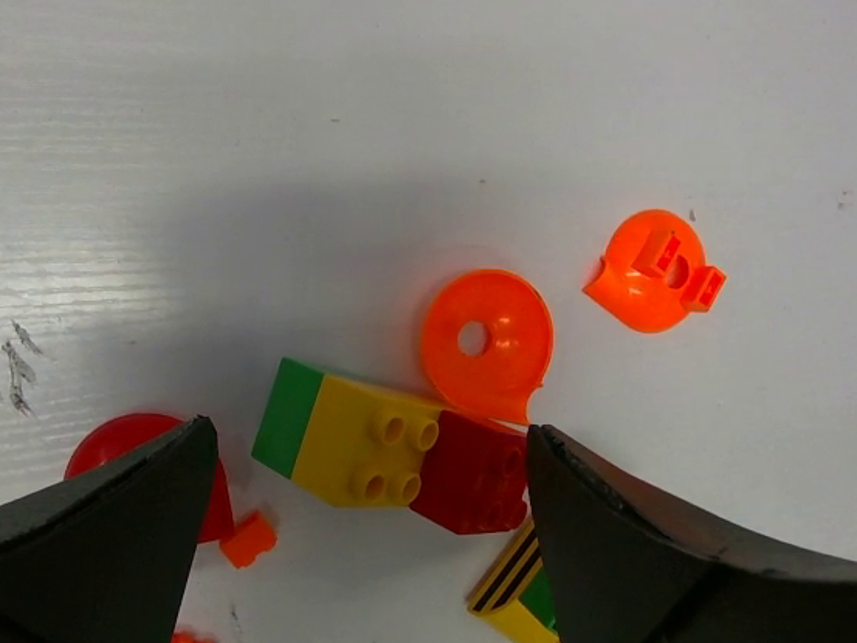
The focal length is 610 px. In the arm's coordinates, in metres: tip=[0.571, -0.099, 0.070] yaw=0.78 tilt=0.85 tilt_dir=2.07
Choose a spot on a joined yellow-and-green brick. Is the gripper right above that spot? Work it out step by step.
Joined yellow-and-green brick: at (347, 442)
Spot straight below the gripper: (359, 424)
Gap right in the image ≈ -0.003 m
Gap up in the image ≈ -0.004 m
Image right, in the arm's axes = (cos(yaw), sin(yaw)) = (cos(0.78), sin(0.78)) = (0.711, 0.703)
Image up, in the arm's axes = (-sin(yaw), cos(yaw)) = (-0.703, 0.711)
Move = gap right × image right + gap up × image up = -0.003 × (0.711, 0.703) + (-0.004) × (-0.703, 0.711) = (0.001, -0.005) m
Goal = tip + move = (0.571, -0.099) + (0.001, -0.005) = (0.572, -0.104) m
Length of the move = √(0.001² + (-0.005)²) = 0.005 m
Lined up (within 0.02 m)? 0.005 < 0.02, so yes
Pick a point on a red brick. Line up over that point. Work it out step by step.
Red brick: at (473, 474)
Spot straight below the gripper: (359, 424)
Gap right in the image ≈ 0.035 m
Gap up in the image ≈ -0.016 m
Image right, in the arm's axes = (cos(yaw), sin(yaw)) = (cos(0.78), sin(0.78)) = (0.711, 0.703)
Image up, in the arm's axes = (-sin(yaw), cos(yaw)) = (-0.703, 0.711)
Move = gap right × image right + gap up × image up = 0.035 × (0.711, 0.703) + (-0.016) × (-0.703, 0.711) = (0.036, 0.013) m
Goal = tip + move = (0.571, -0.099) + (0.036, 0.013) = (0.607, -0.086) m
Length of the move = √(0.036² + 0.013²) = 0.038 m
Lined up before the move (within 0.02 m)? 0.038 ≥ 0.02, so no
